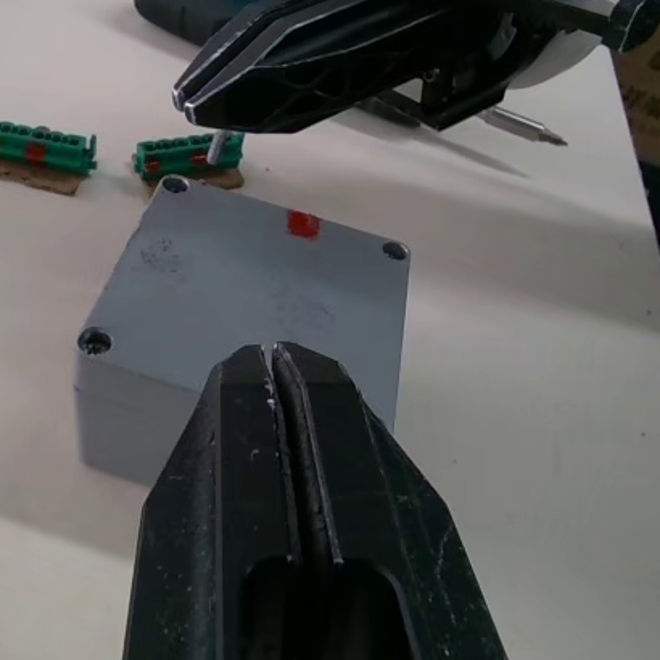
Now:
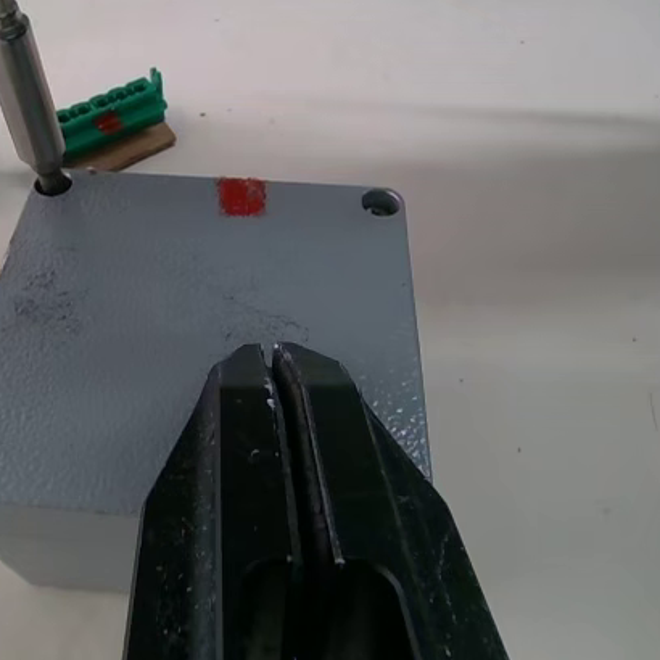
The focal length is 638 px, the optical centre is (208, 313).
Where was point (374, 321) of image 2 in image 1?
[376, 317]
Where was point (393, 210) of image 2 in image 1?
[402, 257]
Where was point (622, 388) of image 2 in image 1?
[541, 437]
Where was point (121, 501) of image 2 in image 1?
[199, 380]
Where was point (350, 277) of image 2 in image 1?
[366, 288]
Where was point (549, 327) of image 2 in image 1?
[498, 382]
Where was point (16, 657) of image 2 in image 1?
[68, 508]
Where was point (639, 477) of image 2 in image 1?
[540, 498]
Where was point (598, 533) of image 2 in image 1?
[500, 527]
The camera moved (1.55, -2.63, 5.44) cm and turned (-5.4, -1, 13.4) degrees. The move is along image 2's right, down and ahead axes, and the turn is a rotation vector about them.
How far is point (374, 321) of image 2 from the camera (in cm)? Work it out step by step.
Match in image 1: (376, 317)
Lens distortion: small
With the camera's turn undone = (376, 317) rotated by (5.4, 1, -13.4) degrees = (378, 216)
Disparity in y = 216 - 321 = -105 px
Pixels from centre = 216 - 313 = -97 px
Depth = (focal length × move down - pixels from centre × move ahead) / disparity = (638 × (-2.63) - (-97) × 5.44) / (-105) = (-1677.94 - (-527.68)) / (-105) = -1150.26 / (-105) = 11.0 cm
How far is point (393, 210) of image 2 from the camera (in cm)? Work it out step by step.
Match in image 1: (402, 257)
Lens distortion: small
With the camera's turn undone = (402, 257) rotated by (5.4, 1, -13.4) degrees = (392, 150)
Disparity in y = 150 - 210 = -60 px
Pixels from centre = 150 - 313 = -163 px
Depth = (focal length × move down - pixels from centre × move ahead) / disparity = (638 × (-2.63) - (-163) × 5.44) / (-60) = (-1677.94 - (-886.72)) / (-60) = -791.22 / (-60) = 13.2 cm
